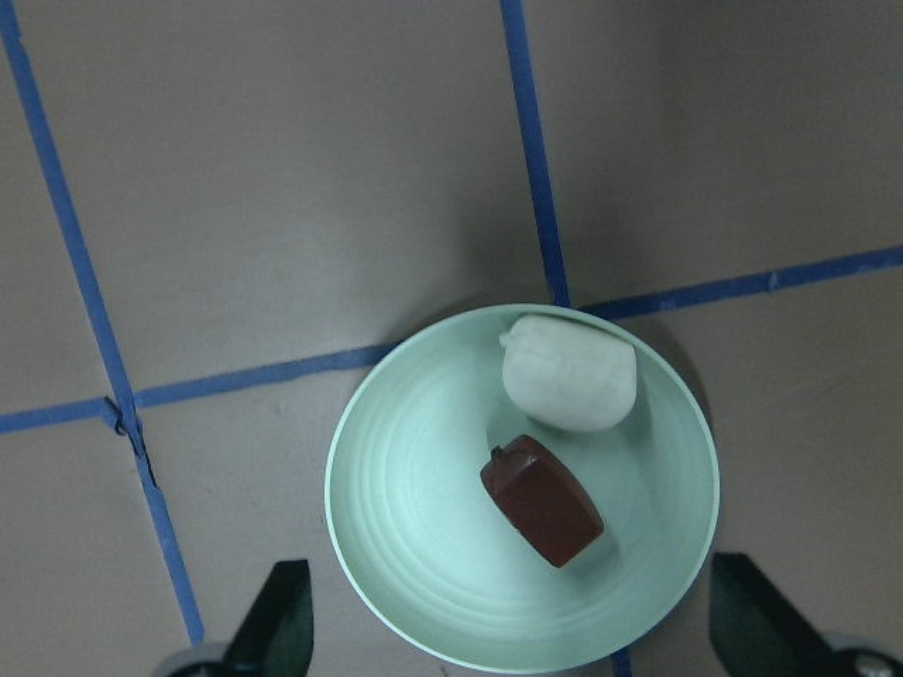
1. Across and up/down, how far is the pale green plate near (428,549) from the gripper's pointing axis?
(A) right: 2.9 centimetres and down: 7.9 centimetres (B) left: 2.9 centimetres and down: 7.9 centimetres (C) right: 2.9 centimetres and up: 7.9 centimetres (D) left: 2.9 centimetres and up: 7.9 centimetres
B
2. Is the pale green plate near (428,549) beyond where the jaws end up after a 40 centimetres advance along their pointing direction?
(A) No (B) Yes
A
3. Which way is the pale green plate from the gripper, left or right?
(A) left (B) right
A
